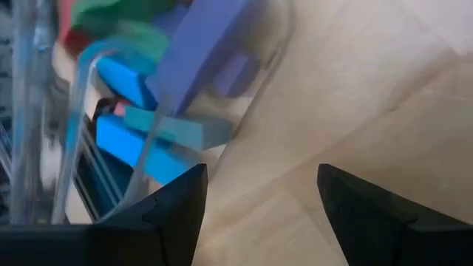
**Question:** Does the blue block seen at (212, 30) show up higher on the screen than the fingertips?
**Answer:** Yes.

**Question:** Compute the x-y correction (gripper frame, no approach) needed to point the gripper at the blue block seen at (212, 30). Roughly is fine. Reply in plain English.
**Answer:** It's 23 mm left and 63 mm up.

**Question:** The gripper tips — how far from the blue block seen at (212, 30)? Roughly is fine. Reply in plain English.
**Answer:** 72 mm, roughly.

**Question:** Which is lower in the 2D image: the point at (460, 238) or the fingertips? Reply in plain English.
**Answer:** In the 2D image, the point at (460, 238) appears lower than the fingertips.

